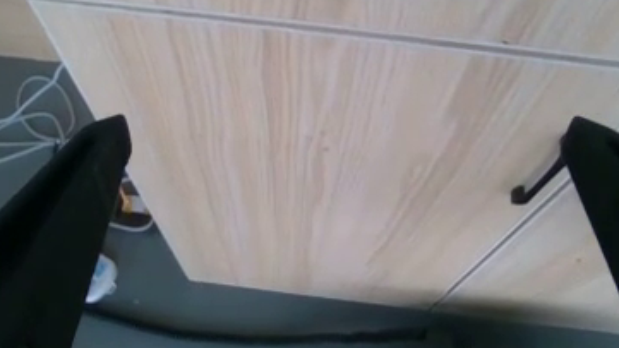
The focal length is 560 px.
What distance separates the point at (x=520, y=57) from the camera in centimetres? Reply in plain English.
Close to 38.2 cm.
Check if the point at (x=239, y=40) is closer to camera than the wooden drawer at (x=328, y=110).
yes
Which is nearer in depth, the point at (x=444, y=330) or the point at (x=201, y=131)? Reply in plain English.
The closer one is the point at (x=201, y=131).
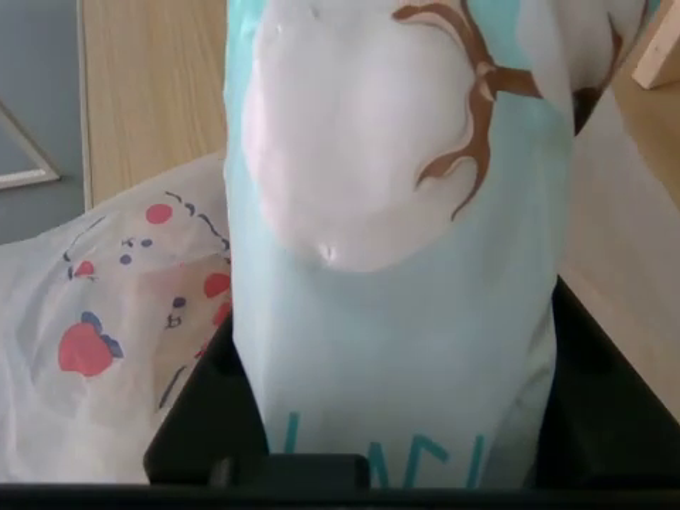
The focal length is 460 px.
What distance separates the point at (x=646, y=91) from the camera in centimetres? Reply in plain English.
Close to 33.9 cm.
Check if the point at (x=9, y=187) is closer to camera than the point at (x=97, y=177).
no
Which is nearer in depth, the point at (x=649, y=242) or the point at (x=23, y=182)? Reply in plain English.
The closer one is the point at (x=649, y=242).
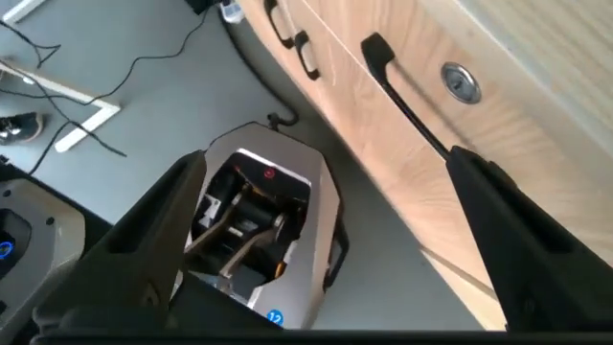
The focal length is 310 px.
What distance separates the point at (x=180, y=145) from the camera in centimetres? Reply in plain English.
Close to 114.6 cm.
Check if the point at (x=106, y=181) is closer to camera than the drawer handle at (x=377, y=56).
no
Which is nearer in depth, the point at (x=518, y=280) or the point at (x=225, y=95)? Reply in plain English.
The closer one is the point at (x=518, y=280).
